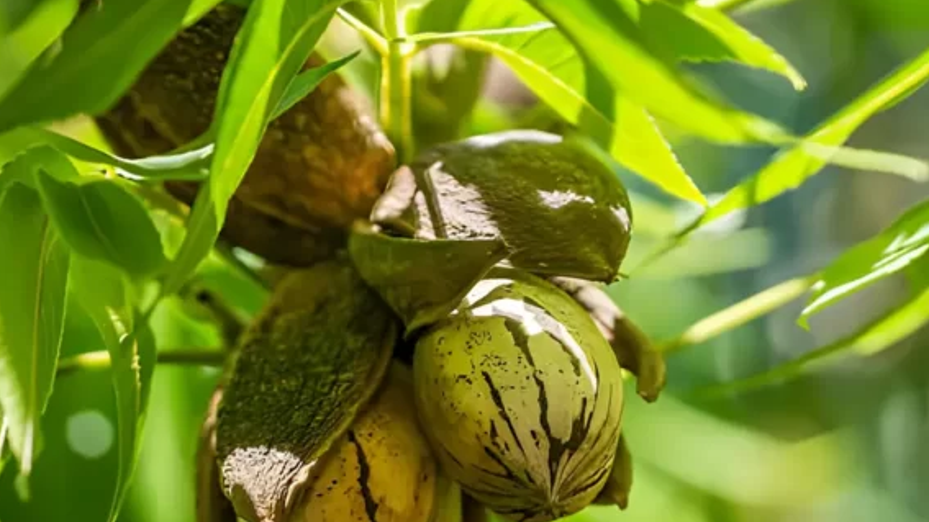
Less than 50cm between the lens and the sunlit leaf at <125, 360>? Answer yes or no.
Yes
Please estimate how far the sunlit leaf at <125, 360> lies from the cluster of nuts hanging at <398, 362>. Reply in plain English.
Close to 4.1cm.
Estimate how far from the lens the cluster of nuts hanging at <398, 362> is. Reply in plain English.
The cluster of nuts hanging at <398, 362> sits about 23.1cm away.
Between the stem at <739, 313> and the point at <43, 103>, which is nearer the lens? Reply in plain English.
The point at <43, 103>, by the look of it.
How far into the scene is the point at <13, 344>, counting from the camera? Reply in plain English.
Its depth is about 18.7cm.
